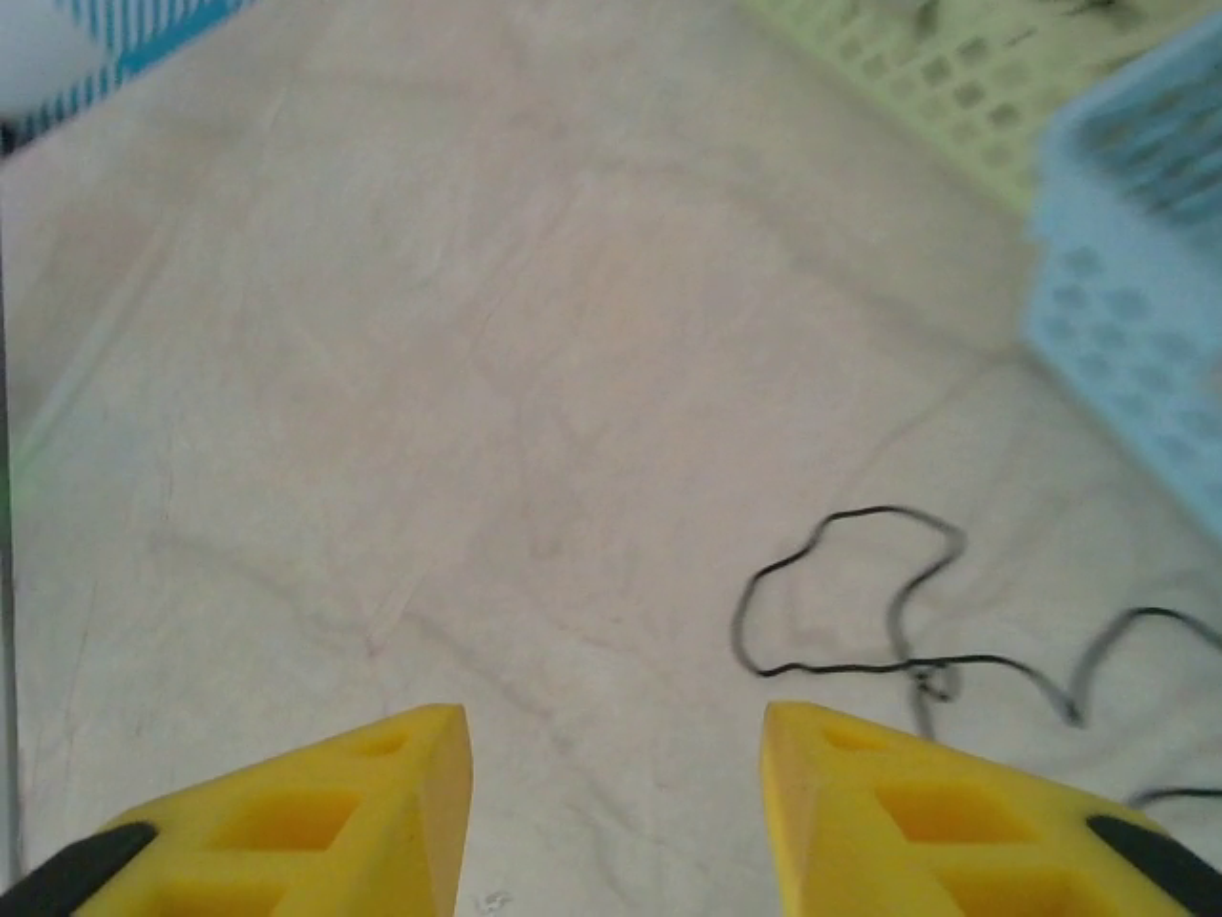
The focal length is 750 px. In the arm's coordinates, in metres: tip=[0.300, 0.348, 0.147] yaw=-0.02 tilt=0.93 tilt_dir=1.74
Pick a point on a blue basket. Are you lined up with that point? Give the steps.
Blue basket: pixel (1127, 300)
Where the gripper would land if lowered straight down: (730, 786)
Error right in the picture ≈ 0.106 m
Error up in the picture ≈ 0.097 m
Picture right, in the arm's axes = (cos(yaw), sin(yaw)) = (cos(-0.02), sin(-0.02)) = (1.000, -0.020)
Picture up, in the arm's axes = (-sin(yaw), cos(yaw)) = (0.020, 1.000)
Move = error right × picture right + error up × picture up = 0.106 × (1.000, -0.020) + 0.097 × (0.020, 1.000) = (0.108, 0.095) m
Goal = tip + move = (0.300, 0.348) + (0.108, 0.095) = (0.408, 0.443) m
Length of the move = √(0.108² + 0.095²) = 0.144 m
Lined up (within 0.02 m)? 0.144 ≥ 0.02, so no
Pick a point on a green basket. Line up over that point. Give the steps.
Green basket: pixel (978, 75)
Where the gripper would land if lowered straight down: (730, 786)
Error right in the picture ≈ 0.094 m
Error up in the picture ≈ 0.187 m
Picture right, in the arm's axes = (cos(yaw), sin(yaw)) = (cos(-0.02), sin(-0.02)) = (1.000, -0.020)
Picture up, in the arm's axes = (-sin(yaw), cos(yaw)) = (0.020, 1.000)
Move = error right × picture right + error up × picture up = 0.094 × (1.000, -0.020) + 0.187 × (0.020, 1.000) = (0.098, 0.185) m
Goal = tip + move = (0.300, 0.348) + (0.098, 0.185) = (0.398, 0.533) m
Length of the move = √(0.098² + 0.185²) = 0.209 m
Lined up before the move (within 0.02 m)? 0.209 ≥ 0.02, so no
